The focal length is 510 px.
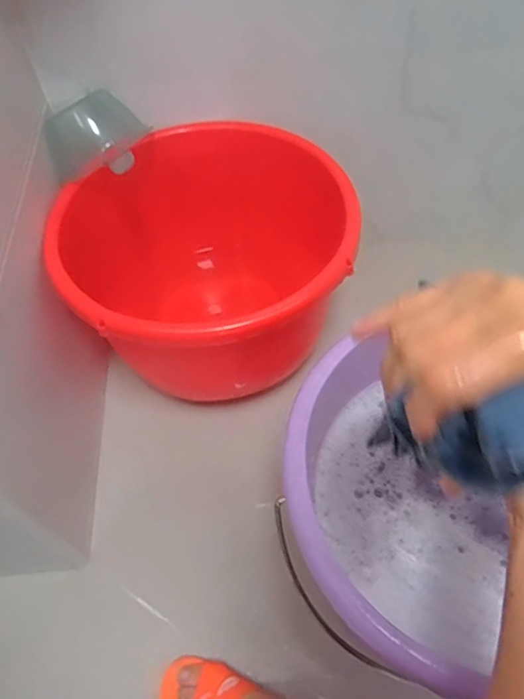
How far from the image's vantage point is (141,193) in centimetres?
90.9

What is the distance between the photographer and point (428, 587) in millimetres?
508

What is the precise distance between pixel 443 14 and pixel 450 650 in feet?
2.846

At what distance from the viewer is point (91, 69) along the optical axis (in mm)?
806

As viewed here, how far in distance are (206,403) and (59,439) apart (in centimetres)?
26.5

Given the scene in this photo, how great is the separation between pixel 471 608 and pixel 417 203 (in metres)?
0.794

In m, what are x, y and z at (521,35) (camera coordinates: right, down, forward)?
(0.421, -0.510, 0.836)

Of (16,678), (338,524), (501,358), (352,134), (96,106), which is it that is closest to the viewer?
(501,358)

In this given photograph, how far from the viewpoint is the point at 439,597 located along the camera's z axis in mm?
503

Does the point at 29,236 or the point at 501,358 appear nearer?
the point at 501,358

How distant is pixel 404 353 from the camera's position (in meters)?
0.229

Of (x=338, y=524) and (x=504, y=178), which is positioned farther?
(x=504, y=178)

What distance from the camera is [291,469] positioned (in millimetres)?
474

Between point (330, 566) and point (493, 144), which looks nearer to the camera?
point (330, 566)

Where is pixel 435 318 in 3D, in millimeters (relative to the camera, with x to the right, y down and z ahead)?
(78, -14, 232)

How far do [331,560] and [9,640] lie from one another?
57.0 cm

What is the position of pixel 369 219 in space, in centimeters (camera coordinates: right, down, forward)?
(23.3, -28.2, 111.4)

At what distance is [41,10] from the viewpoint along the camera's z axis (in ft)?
2.405

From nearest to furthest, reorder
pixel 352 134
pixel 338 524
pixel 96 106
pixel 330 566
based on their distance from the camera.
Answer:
pixel 330 566
pixel 338 524
pixel 96 106
pixel 352 134

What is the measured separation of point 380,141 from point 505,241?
0.363 meters

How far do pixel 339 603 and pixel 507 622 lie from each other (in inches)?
5.53

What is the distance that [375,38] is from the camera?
2.649ft

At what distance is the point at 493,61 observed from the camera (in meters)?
0.869
